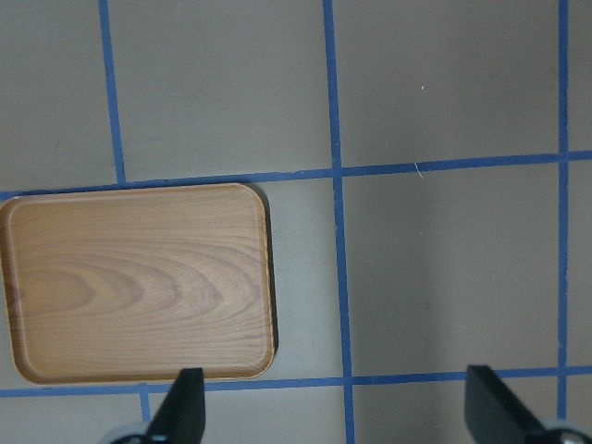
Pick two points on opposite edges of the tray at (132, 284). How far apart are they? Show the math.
Actual size: about 31.2 cm
Edge pixels: (6, 294), (269, 279)
Apparent size = sqrt((269 - 6)^2 + (294 - 279)^2) = 263 px
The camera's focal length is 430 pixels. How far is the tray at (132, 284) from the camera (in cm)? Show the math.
Depth = focal length * actual size / apparent size = 430 * 31.2 / 263 = 51.0 cm
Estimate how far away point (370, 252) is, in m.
0.483
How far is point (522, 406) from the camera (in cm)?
11.9
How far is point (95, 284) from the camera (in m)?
0.500
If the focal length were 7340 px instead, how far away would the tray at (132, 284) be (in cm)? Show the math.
Depth = focal length * actual size / apparent size = 7340 * 31.2 / 263 = 870.8 cm
